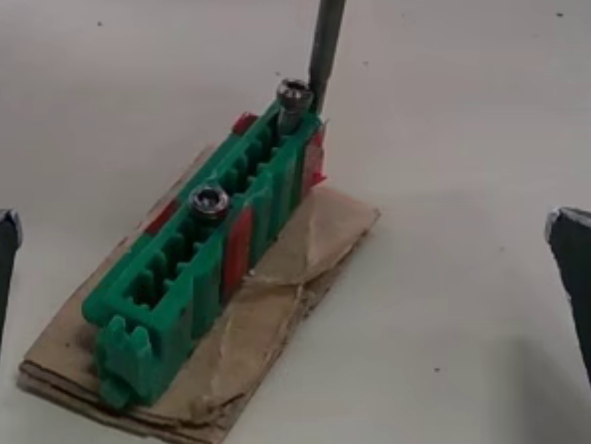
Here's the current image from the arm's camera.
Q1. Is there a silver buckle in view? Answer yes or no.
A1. No.

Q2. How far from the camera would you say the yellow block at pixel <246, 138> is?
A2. I can't answer that: there isn't a yellow block in the photo.

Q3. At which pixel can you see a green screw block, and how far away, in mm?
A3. <196, 265>, 97 mm

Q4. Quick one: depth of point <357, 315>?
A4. Around 113 mm.

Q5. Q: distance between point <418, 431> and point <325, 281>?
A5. Around 25 mm.

